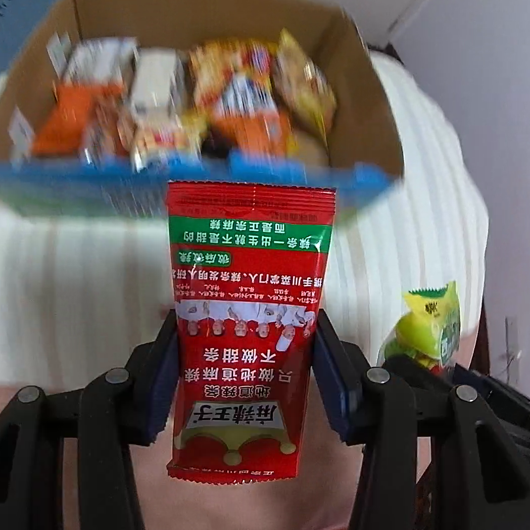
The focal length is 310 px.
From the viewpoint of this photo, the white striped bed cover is 243mm away.
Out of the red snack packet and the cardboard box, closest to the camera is the red snack packet.
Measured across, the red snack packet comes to 47mm.
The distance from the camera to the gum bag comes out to 156mm.
